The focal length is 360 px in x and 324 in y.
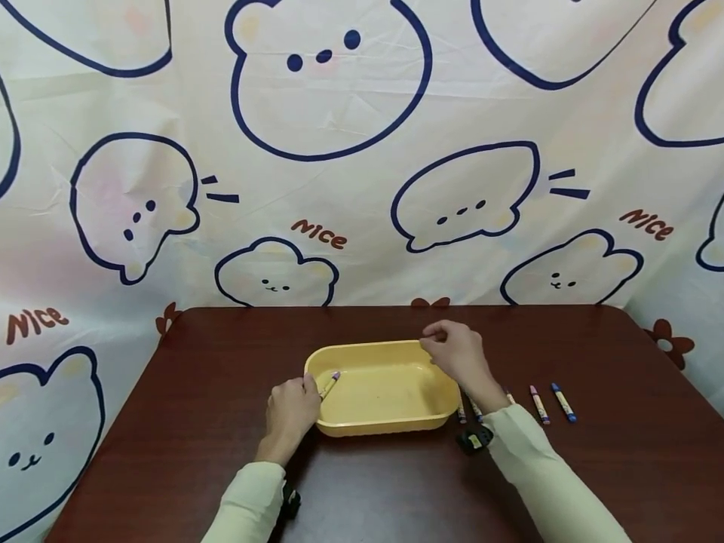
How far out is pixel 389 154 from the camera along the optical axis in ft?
1.857

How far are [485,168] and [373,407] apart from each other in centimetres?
48.9

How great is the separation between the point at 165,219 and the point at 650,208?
2.871 feet

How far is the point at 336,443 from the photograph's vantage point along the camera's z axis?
1.834ft

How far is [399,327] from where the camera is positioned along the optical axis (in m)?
0.794

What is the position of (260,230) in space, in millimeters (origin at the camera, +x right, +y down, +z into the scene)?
(-188, -84, 657)

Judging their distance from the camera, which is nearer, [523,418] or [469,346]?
[523,418]

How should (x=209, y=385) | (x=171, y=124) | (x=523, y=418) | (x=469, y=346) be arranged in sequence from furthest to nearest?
(x=209, y=385) > (x=171, y=124) > (x=469, y=346) > (x=523, y=418)

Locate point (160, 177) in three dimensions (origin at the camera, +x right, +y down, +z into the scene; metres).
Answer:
(-0.344, -0.178, 0.595)

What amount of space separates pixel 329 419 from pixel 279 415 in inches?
4.72

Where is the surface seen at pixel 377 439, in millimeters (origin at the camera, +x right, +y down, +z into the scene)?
(24, 297, 572)

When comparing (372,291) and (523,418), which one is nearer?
(523,418)

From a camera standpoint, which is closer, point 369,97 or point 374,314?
point 369,97

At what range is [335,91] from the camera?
0.505 m

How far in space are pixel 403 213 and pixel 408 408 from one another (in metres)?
0.374

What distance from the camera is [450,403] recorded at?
633mm

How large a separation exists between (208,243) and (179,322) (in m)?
0.233

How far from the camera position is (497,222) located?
71.1 centimetres

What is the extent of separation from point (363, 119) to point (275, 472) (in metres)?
0.538

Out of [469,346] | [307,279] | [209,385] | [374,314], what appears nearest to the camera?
[469,346]

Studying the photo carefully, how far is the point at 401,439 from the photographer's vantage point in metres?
0.571

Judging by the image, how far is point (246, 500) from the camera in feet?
1.315

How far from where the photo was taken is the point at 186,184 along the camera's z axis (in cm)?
62.4
